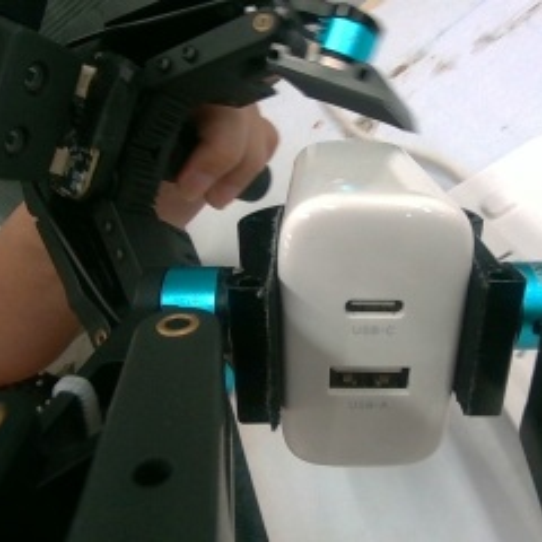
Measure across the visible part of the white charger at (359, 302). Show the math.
True size ~ 3.3 cm
Edges: (283, 302), (464, 302)
Size in the image = 464 - 283 = 181 px
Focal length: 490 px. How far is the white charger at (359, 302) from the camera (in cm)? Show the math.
Distance from the camera = focal length * true size / size in the image = 490 * 3.3 / 181 = 8.9 cm
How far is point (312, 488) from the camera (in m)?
0.220
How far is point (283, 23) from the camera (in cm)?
14.1
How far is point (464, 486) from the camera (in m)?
0.188
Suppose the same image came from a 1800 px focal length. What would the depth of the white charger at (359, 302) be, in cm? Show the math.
Distance from the camera = focal length * true size / size in the image = 1800 * 3.3 / 181 = 32.8 cm
